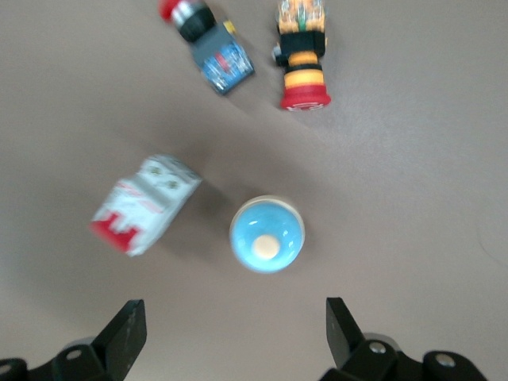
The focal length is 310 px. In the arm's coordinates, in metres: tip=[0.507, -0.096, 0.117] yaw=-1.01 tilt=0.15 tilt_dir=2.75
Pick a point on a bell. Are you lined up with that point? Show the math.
Bell: at (267, 235)
Spot straight below the gripper: (252, 248)
Error right in the image ≈ 0.012 m
Error up in the image ≈ 0.011 m
Image right, in the arm's axes = (cos(yaw), sin(yaw)) = (cos(-1.01), sin(-1.01)) = (0.532, -0.847)
Image up, in the arm's axes = (-sin(yaw), cos(yaw)) = (0.847, 0.532)
Move = error right · image right + error up · image up = 0.012 · (0.532, -0.847) + 0.011 · (0.847, 0.532) = (0.016, -0.004) m
New position = tip + move = (0.507, -0.096) + (0.016, -0.004) = (0.523, -0.100) m
Distance to move = √(0.016² + (-0.004)²) = 0.016 m
Lined up (within 0.02 m)? 0.016 < 0.02, so yes
